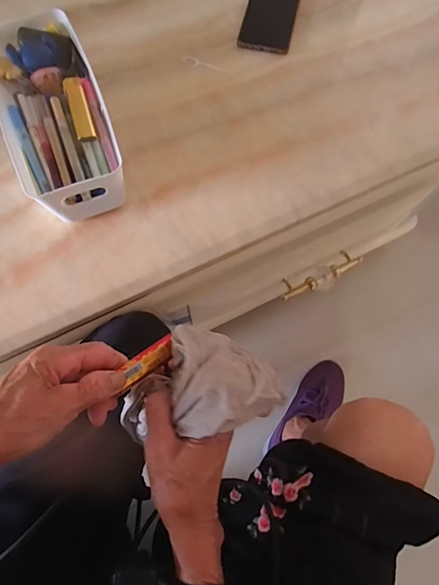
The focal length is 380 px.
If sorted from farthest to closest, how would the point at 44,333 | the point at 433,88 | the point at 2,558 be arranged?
the point at 433,88 → the point at 44,333 → the point at 2,558

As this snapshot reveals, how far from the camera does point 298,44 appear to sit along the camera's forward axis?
545 mm

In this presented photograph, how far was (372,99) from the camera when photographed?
1.696ft

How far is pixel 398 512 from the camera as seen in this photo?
12.72 inches

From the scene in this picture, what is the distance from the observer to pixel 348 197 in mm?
474

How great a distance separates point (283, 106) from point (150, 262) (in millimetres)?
290

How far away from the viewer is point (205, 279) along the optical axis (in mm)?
500

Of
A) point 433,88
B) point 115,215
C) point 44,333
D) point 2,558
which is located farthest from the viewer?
point 433,88

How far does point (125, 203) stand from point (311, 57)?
349 millimetres

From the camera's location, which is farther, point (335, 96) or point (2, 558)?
point (335, 96)

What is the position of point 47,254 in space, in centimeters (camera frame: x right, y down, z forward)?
(-20.1, -4.5, 44.0)

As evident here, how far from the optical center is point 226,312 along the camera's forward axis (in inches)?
30.07

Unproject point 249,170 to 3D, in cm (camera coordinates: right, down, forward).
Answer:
(3.8, -15.6, 47.9)

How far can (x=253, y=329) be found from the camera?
0.850 metres

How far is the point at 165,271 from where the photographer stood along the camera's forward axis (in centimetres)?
43.7

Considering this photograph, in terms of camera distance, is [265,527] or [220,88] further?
[220,88]

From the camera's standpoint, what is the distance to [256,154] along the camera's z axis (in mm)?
487

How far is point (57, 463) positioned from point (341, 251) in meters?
0.588

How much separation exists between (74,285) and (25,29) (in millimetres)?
317

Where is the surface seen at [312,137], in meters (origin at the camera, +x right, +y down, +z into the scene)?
(0.124, -0.206, 0.499)

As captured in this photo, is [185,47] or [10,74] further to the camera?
[185,47]

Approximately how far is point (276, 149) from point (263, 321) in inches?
17.46

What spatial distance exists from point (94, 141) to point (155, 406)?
297 millimetres
